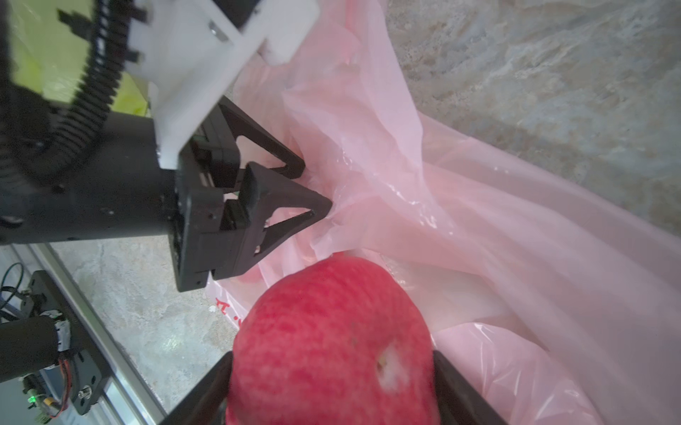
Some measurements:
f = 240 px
**Question:** Measured from the gripper fingertips, where does the red apple sit? Use meters and the camera axes x right, y down, z forward, and give x, y, z.
**Answer:** [0.000, -0.018, -0.028]

